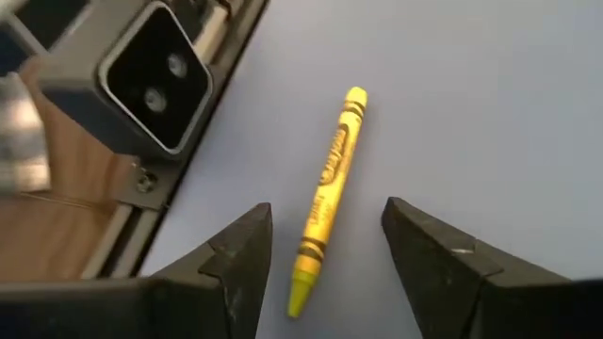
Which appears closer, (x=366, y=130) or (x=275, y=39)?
(x=366, y=130)

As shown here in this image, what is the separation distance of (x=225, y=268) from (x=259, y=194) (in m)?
0.055

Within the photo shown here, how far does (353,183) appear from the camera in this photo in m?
0.113

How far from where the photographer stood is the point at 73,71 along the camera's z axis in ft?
0.287

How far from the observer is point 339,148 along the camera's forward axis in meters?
0.111

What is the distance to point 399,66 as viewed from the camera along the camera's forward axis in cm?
13.7

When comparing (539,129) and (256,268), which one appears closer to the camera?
(256,268)

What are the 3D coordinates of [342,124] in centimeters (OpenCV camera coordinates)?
(1.6, -1.6, 11.6)

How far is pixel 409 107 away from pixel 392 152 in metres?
0.023

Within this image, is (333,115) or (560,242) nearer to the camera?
(560,242)

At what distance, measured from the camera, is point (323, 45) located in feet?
0.491

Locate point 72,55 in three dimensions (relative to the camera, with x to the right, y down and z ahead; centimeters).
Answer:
(-6.8, -3.4, 9.1)

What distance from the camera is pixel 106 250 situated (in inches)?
4.34

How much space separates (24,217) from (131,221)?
0.153 ft

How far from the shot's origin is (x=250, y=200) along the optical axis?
0.380 feet

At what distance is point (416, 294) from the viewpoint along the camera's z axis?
86mm

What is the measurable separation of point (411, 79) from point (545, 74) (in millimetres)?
54

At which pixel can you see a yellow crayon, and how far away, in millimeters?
(324, 192), 104 millimeters
